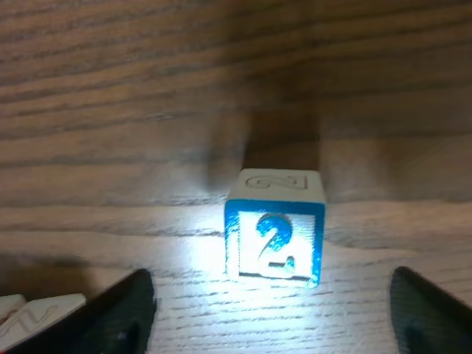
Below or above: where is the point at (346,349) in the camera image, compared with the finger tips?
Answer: Below
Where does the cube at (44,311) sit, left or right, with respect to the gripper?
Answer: Left
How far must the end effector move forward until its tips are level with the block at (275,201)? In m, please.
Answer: About 0.008 meters
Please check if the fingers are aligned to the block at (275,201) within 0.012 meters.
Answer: Nope
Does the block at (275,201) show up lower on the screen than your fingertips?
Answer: Nope
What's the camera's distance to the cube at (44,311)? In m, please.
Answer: About 0.137 meters
